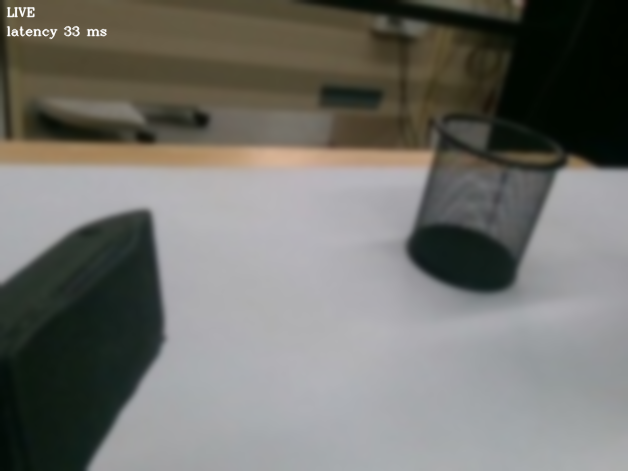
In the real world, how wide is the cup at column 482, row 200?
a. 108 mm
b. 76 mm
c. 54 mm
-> b.
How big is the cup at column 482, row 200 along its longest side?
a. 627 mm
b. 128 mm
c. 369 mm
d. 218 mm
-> b.
